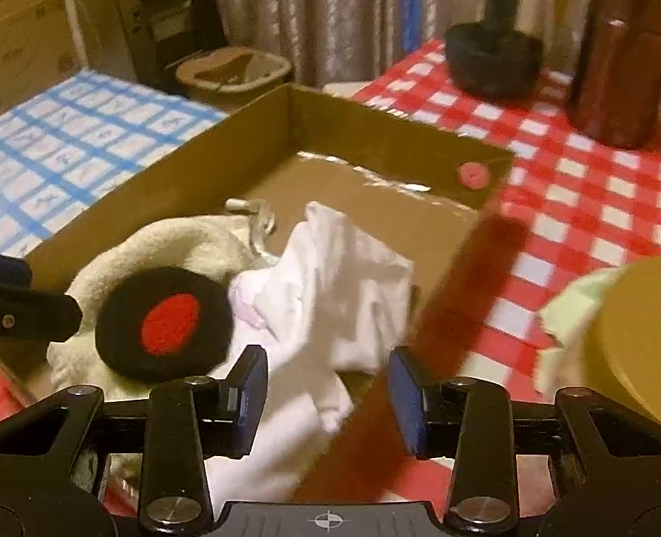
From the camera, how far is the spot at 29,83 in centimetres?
About 129.0 centimeters from the camera.

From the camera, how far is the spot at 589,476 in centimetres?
About 6.8 centimeters from the camera.

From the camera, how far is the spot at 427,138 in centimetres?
About 41.4 centimeters from the camera.

